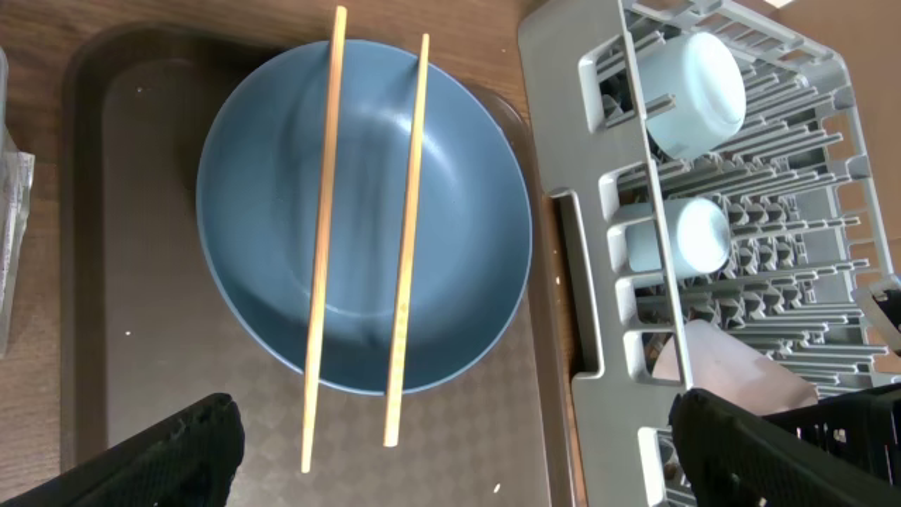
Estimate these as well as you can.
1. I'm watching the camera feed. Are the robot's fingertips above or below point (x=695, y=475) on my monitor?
Above.
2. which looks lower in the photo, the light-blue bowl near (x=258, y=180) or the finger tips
The finger tips.
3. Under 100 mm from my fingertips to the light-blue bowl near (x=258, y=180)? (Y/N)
N.
